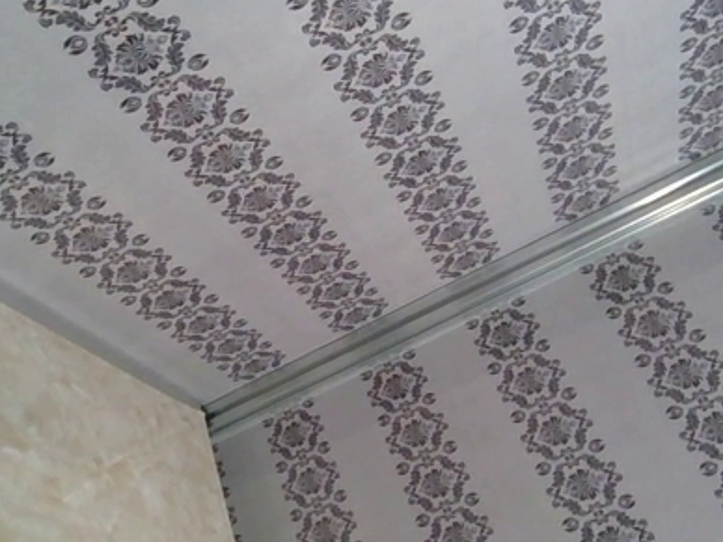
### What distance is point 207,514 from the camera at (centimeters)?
Maybe 69.6cm.

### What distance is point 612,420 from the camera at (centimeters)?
Maybe 73.8cm.

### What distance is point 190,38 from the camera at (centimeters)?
Maybe 48.9cm.

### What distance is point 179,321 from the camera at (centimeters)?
Maybe 72.5cm.

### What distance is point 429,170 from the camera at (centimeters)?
Maybe 67.7cm.

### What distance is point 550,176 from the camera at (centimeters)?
Maybe 74.3cm.

